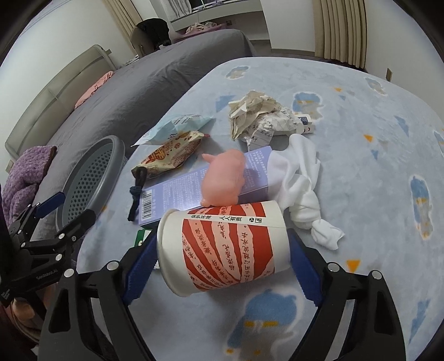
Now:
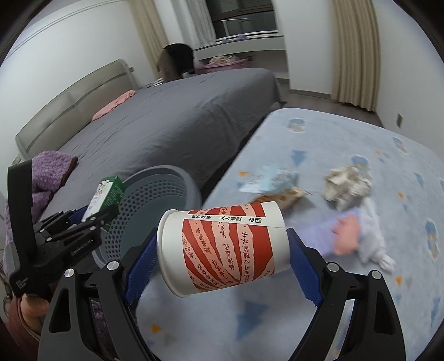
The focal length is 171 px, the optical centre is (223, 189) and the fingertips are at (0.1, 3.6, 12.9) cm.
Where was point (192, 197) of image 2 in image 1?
[112, 160]
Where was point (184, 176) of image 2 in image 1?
[114, 142]
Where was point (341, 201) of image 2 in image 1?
[247, 140]
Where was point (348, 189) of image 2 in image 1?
[257, 124]
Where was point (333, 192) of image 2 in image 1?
[235, 129]
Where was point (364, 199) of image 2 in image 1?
[291, 138]
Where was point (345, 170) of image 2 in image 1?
[246, 99]
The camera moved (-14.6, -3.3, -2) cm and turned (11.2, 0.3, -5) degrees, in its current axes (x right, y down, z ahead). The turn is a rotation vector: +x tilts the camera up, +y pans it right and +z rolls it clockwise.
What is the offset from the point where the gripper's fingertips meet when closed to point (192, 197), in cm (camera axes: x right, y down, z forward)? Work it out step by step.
Match in image 1: (112, 160)
Lens distortion: too large to triangulate
Depth by eye ≈ 28.5 cm
Right of the camera = (x − centre x) × depth ÷ focal length = (192 − 223) × 28.5 ÷ 171 = -5.2 cm
Down from the camera = (y − centre y) × depth ÷ focal length = (197 − 189) × 28.5 ÷ 171 = 1.3 cm
From the fingertips = (right, down, depth) − fingertips = (-5.2, 1.3, 28.5) − (0.1, 3.6, 12.9) = (-5.3, -2.3, 15.6) cm
Is that point where the fingertips would close? no
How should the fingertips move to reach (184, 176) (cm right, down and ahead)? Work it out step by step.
Match in image 1: (114, 142)
Lens distortion: too large to triangulate
Depth by eye ≈ 32.8 cm
Right of the camera ≈ -7.6 cm
Down from the camera ≈ -2.6 cm
From the fingertips = (right, down, depth) − fingertips = (-7.6, -2.6, 32.8) − (0.1, 3.6, 12.9) = (-7.7, -6.2, 19.9) cm
Is that point where the fingertips would close? no
